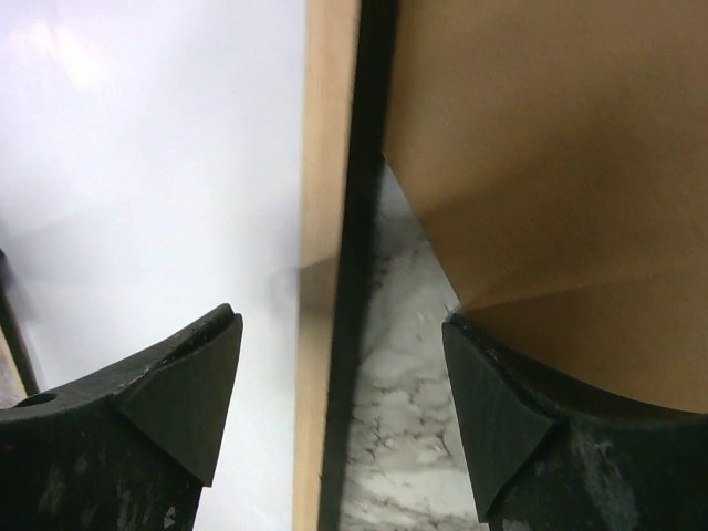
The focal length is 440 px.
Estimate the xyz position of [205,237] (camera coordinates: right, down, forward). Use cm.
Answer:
(-7.0, -1.4, 19.9)

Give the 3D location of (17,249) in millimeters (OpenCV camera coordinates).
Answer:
(-253, -14, 318)

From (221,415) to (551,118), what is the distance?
0.124m

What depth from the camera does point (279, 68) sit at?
0.147 m

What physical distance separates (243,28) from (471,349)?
0.425 feet

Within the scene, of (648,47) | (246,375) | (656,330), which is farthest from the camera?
(246,375)

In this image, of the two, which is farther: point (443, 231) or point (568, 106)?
point (443, 231)

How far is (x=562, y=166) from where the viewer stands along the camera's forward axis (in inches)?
4.46

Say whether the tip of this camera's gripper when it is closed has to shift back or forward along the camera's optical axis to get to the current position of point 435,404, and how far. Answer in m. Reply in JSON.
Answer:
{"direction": "forward", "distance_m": 0.021}

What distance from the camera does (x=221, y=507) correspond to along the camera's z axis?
308 mm

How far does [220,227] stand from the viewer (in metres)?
0.191

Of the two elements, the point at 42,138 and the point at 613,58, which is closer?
the point at 613,58

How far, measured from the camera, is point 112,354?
299mm

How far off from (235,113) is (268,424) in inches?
6.27

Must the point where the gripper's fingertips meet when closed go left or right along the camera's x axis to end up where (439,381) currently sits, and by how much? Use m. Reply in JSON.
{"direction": "right", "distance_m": 0.037}

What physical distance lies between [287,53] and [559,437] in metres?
0.136

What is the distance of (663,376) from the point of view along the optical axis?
12.1 cm

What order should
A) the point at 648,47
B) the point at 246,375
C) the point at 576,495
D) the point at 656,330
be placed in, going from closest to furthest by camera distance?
the point at 576,495 → the point at 648,47 → the point at 656,330 → the point at 246,375

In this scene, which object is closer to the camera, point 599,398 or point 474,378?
point 599,398

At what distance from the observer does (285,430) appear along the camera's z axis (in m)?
0.229

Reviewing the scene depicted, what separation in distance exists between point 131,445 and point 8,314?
40.5 cm

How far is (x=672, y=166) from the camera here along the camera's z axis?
10.1cm

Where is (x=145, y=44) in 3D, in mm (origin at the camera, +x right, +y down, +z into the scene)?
(-86, -91, 174)

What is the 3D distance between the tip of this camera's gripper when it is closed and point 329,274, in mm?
22

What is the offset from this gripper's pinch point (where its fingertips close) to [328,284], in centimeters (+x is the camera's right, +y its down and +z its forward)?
(-0.5, -1.3, 1.5)

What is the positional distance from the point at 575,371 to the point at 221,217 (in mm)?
148

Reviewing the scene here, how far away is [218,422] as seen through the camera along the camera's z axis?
0.127 metres
